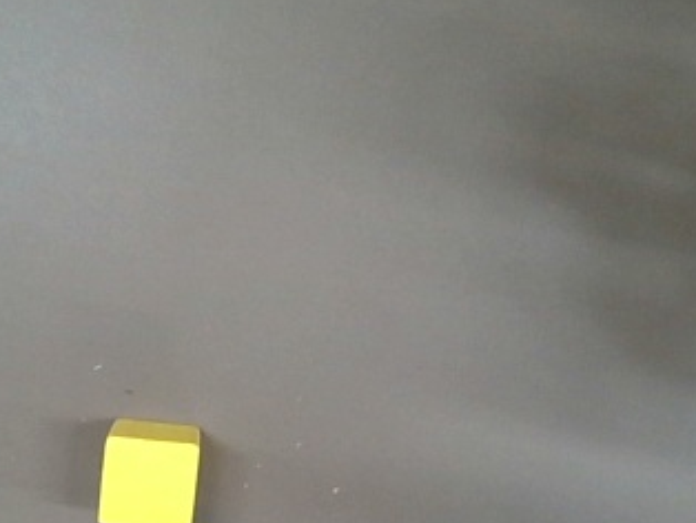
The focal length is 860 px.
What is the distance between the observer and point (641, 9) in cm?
51.5

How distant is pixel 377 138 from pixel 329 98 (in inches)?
1.37

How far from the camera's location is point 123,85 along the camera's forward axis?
474 millimetres

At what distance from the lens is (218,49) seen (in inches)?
18.95

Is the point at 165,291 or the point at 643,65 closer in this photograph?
the point at 165,291

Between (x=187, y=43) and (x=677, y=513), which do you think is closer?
(x=187, y=43)

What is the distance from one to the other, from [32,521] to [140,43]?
0.280m

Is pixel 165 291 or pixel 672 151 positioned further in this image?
pixel 672 151

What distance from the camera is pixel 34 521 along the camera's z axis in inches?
18.49

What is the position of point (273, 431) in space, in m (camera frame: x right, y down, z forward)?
(-0.043, 0.098, 0.489)

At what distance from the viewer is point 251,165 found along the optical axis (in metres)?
0.485

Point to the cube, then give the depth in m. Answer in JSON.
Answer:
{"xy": [151, 475], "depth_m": 0.435}

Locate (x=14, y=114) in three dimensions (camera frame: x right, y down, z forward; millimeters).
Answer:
(-184, -82, 465)

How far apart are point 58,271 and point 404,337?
0.200 metres

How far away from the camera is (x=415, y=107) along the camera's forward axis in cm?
49.7

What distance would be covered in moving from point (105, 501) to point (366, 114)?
0.255m

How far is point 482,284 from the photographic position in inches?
19.87

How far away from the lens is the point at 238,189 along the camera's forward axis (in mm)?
484
